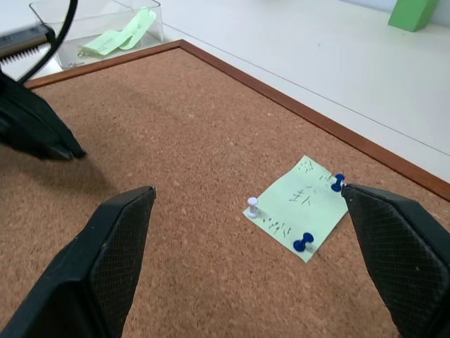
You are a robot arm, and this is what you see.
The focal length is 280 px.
- width of the green note? Reply in plain English.
- 0.049m, roughly.
- From this vantage point, how far off is the green note? Reply in plain English.
- I'd say 0.184m.
